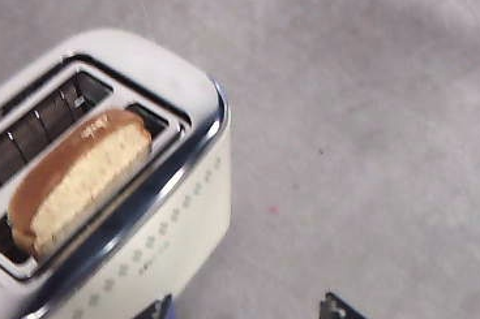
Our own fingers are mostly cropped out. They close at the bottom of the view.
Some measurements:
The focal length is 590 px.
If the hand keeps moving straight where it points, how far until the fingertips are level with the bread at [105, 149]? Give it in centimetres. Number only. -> 23.1
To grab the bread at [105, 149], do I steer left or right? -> left
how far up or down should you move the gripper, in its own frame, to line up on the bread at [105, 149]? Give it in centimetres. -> down 2.8
